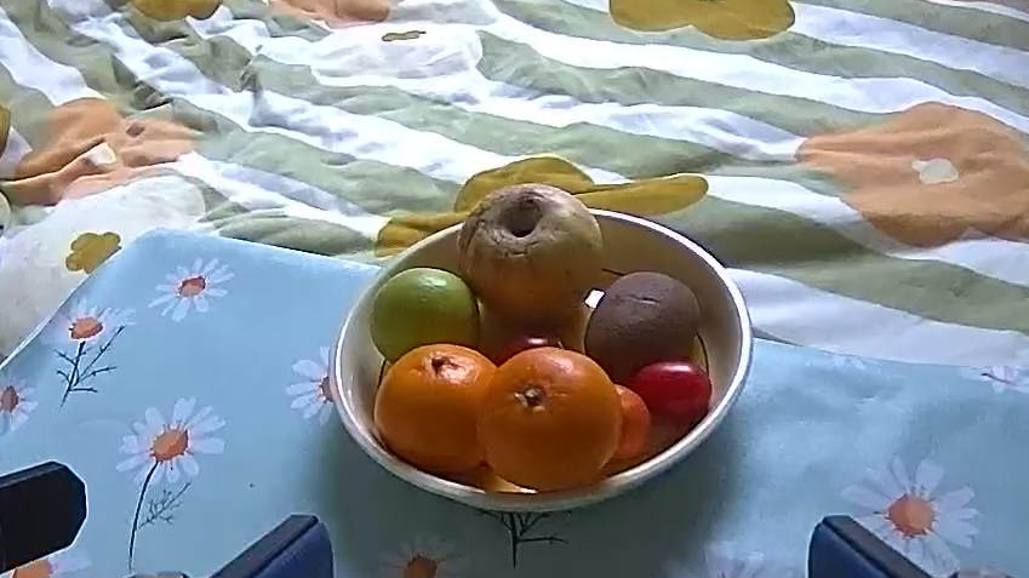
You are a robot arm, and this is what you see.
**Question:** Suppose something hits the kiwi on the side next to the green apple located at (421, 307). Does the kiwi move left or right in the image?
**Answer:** right

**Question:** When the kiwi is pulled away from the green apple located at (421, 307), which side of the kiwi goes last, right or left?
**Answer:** left

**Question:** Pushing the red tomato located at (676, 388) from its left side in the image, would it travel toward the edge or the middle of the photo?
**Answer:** the edge

